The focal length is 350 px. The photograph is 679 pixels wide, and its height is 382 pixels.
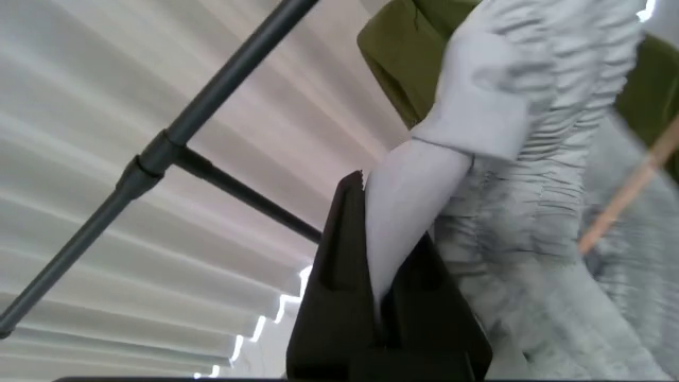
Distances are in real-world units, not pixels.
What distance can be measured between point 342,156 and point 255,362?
3.591 ft

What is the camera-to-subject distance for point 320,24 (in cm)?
98.0

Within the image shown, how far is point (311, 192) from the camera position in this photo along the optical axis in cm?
140.0

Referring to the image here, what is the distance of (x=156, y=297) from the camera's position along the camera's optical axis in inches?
54.70

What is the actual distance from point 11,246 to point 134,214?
1.139 ft

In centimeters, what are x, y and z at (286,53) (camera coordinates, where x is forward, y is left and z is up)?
(99.2, 15.0, 41.1)

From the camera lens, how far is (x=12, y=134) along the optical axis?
34.14 inches

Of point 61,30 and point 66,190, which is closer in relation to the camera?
point 61,30

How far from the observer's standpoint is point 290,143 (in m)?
1.210

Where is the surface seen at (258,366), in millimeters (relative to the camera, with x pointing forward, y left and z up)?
(1636, 385, -825)

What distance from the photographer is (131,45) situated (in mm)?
849

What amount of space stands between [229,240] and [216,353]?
0.738 m

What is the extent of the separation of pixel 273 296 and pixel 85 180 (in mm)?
998

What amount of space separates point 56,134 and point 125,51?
302 millimetres

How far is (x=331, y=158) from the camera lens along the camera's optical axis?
133.3 centimetres

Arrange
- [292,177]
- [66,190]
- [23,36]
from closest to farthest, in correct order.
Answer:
1. [23,36]
2. [66,190]
3. [292,177]

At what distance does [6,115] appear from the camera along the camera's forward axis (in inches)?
32.92

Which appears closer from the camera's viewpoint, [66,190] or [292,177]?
[66,190]

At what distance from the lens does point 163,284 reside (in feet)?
4.494

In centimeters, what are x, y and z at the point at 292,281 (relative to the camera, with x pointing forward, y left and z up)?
(172.1, 23.1, -43.8)

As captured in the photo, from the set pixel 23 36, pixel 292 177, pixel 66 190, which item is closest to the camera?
pixel 23 36

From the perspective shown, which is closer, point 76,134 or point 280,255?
point 76,134

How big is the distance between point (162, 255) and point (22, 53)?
2.503ft
